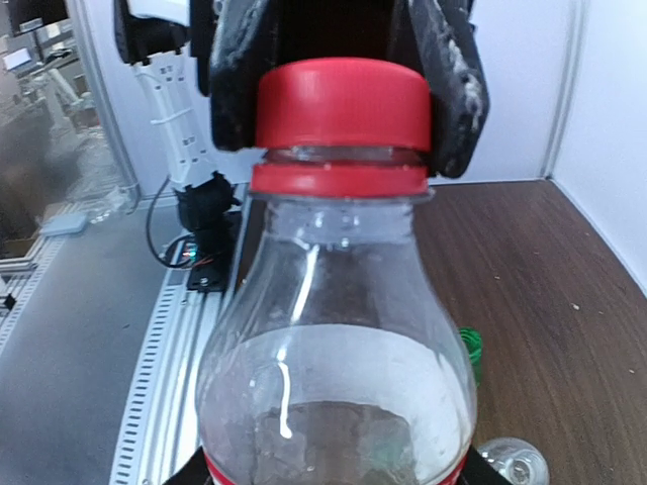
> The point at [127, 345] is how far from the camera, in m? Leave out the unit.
0.434
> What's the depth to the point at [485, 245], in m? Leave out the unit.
0.550
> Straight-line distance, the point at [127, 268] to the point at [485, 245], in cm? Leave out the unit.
64.4
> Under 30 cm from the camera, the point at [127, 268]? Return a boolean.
false
